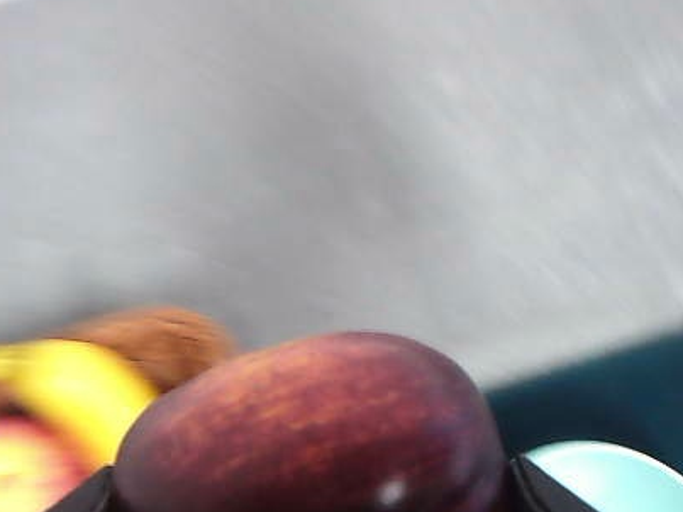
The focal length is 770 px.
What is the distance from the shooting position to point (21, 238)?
0.47 metres

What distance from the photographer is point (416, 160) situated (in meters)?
0.48

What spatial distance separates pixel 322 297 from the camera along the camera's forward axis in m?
0.45

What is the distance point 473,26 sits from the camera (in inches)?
20.58

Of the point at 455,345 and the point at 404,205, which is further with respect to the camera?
the point at 404,205

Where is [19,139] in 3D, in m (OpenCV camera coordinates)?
(-0.207, -0.075, 0.496)

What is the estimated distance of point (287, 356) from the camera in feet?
0.37

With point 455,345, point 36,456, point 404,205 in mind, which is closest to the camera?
point 36,456

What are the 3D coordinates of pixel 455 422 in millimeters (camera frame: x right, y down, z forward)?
(16, 23, 107)

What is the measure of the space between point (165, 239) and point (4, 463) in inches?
6.78

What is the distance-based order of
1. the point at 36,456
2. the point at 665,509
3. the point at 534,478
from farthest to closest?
the point at 665,509
the point at 36,456
the point at 534,478

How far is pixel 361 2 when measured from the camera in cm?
53.1

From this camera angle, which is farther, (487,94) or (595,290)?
(487,94)

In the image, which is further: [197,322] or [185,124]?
[185,124]

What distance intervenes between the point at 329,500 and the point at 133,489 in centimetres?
2.8

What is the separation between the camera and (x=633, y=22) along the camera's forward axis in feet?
1.71

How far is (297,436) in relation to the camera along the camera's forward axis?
0.10m

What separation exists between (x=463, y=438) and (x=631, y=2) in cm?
49.5

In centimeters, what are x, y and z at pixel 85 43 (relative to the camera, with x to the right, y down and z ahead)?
(-17.2, -14.3, 52.4)

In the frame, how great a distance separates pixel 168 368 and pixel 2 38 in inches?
11.52

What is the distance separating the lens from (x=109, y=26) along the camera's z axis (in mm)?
529

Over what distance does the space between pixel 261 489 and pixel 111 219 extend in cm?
40.0

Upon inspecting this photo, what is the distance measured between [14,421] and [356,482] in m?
0.29
